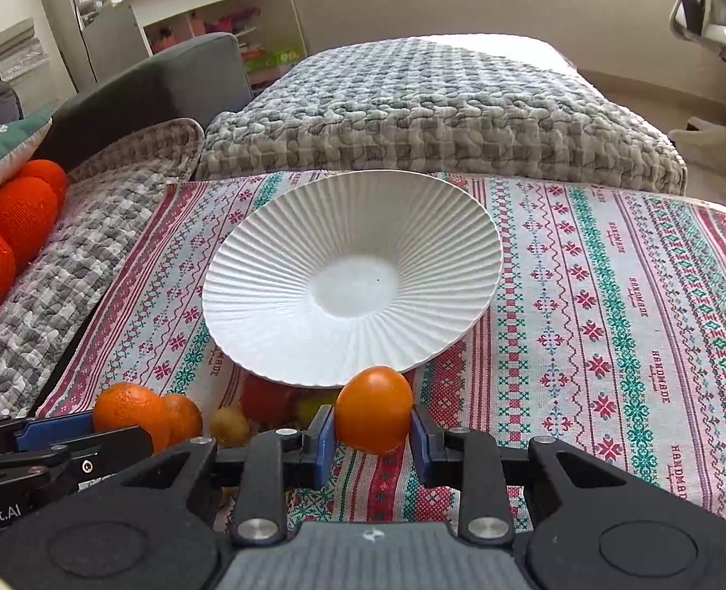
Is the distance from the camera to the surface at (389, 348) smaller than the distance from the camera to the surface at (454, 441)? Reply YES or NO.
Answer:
NO.
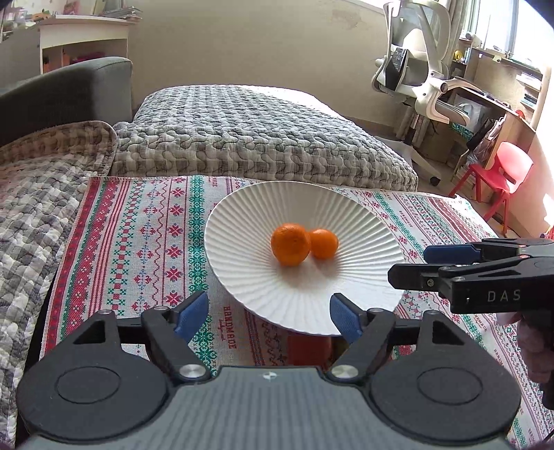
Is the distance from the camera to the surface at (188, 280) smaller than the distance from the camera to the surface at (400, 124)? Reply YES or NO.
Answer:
YES.
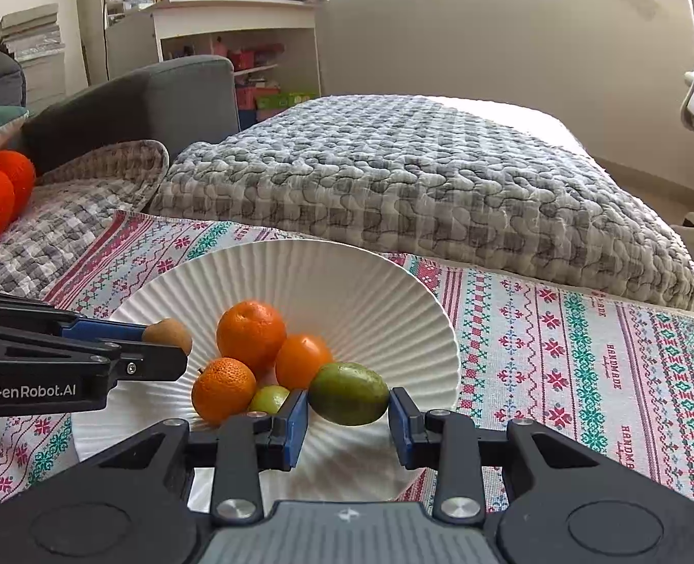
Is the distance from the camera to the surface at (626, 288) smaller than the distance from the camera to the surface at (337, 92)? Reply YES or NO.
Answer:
YES.
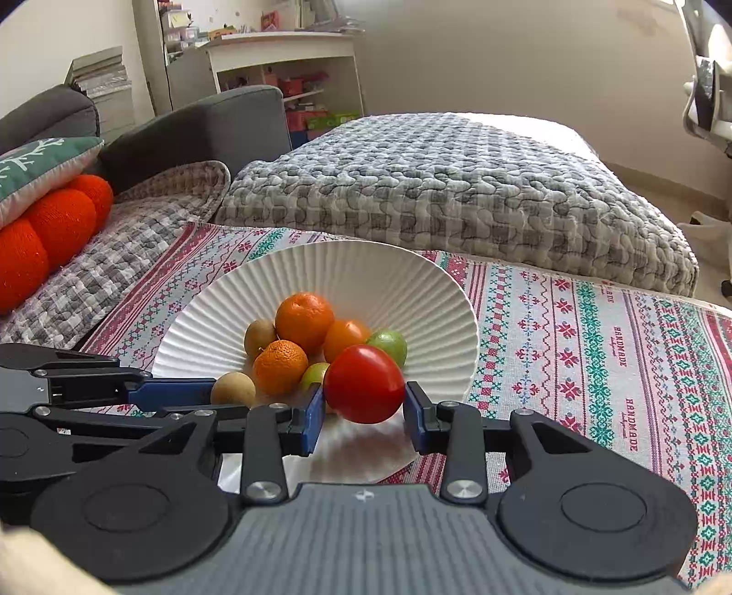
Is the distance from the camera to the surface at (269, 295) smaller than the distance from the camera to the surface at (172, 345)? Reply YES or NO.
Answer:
NO.
